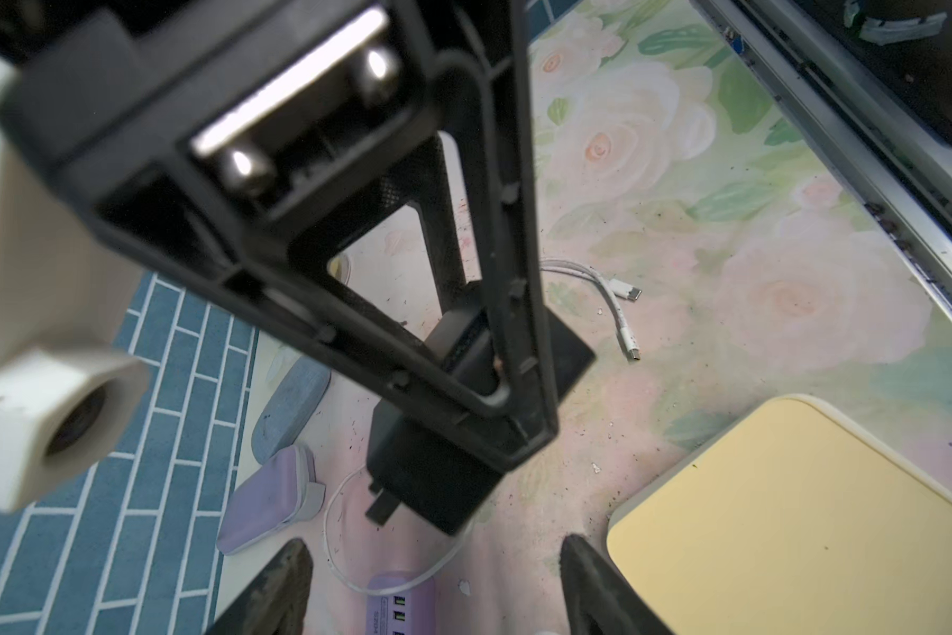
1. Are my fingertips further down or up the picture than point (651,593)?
up
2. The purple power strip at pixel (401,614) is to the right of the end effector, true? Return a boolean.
false
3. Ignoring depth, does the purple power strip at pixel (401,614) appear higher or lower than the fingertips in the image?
lower
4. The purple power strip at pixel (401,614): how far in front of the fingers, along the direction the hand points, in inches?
3.8
